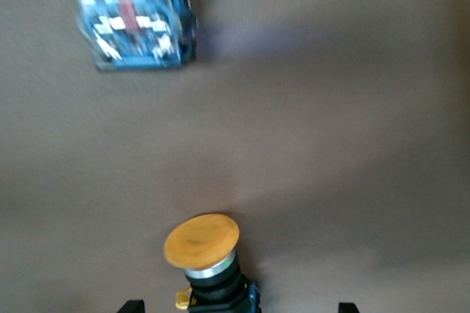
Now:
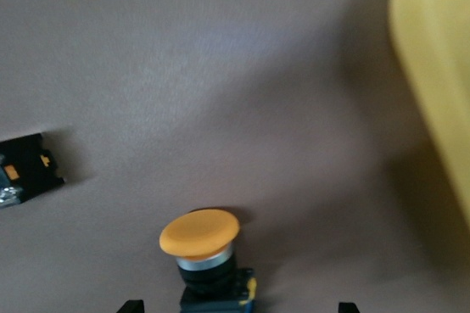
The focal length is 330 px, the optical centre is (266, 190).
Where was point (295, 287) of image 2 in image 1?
[261, 1]
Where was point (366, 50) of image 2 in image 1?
out of view
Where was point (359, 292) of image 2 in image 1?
[349, 13]
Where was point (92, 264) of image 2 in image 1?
out of view
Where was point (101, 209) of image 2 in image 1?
out of view
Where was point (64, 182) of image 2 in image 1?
out of view
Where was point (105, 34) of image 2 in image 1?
out of view
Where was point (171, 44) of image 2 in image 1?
out of view
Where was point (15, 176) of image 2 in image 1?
out of view
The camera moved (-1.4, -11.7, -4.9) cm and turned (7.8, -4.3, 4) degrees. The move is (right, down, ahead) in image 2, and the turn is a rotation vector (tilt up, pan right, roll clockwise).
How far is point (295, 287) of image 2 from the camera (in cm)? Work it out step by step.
Match in image 1: (261, 1)
Lens distortion: small
With the camera's turn undone = (261, 1) rotated by (-7.8, 4.3, -4) degrees = (274, 57)
Parallax in y = 57 − 287 = -230 px
Pixels from centre = 57 − 190 = -133 px
Depth = (focal length × move down − pixels from centre × move ahead) ÷ parallax = (330 × (-11.7) − (-133) × (-4.9)) ÷ (-230) = (-3861 − 651.7) ÷ (-230) = -4512.7 ÷ (-230) = 19.6 cm
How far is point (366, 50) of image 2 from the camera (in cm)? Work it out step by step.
Match in image 1: out of view, so can't triangulate
Depth by eye ≈ 14.9 cm
